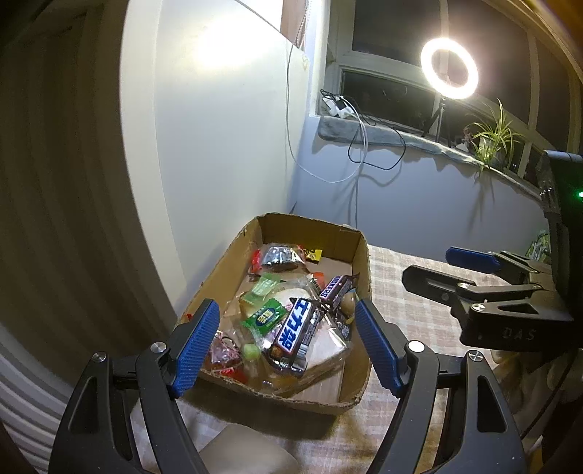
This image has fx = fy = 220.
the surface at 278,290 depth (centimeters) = 24.0
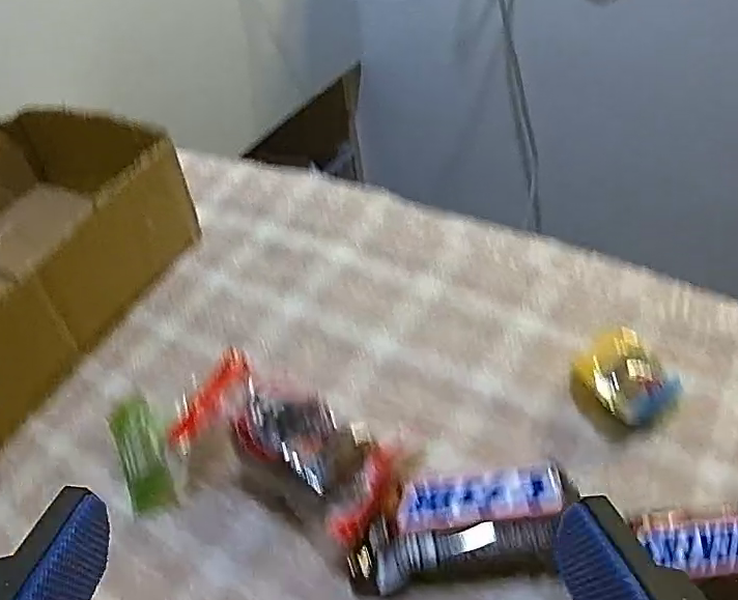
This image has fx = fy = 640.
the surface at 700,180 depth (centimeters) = 62.1
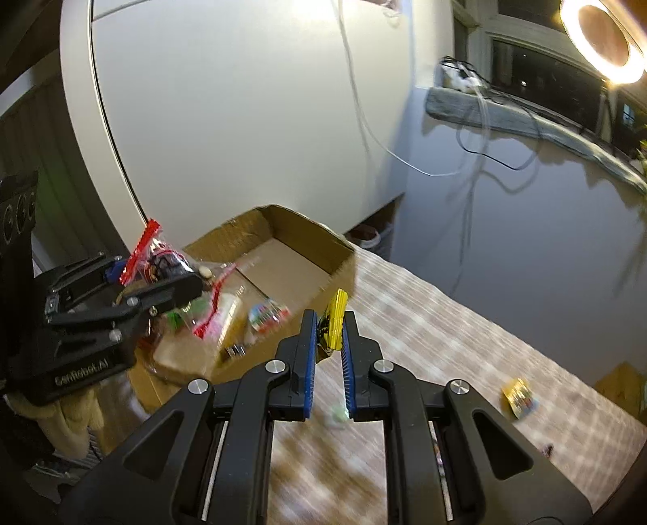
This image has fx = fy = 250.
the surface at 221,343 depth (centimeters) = 20.5
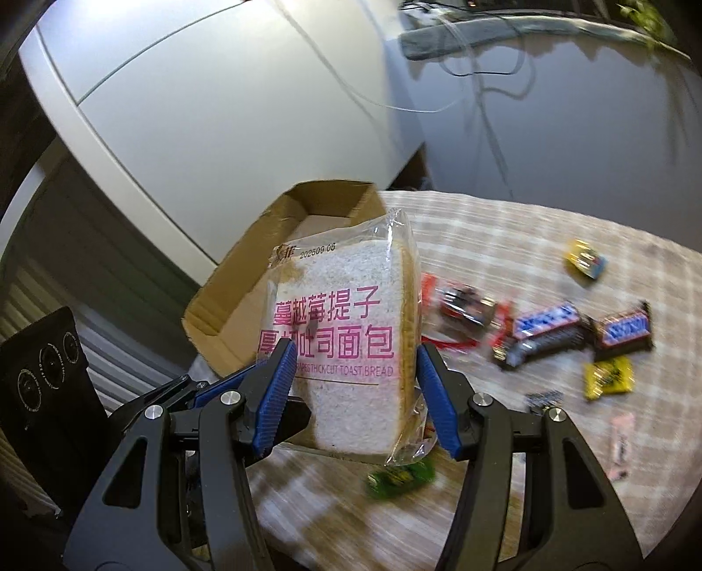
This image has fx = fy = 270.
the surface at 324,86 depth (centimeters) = 41.9
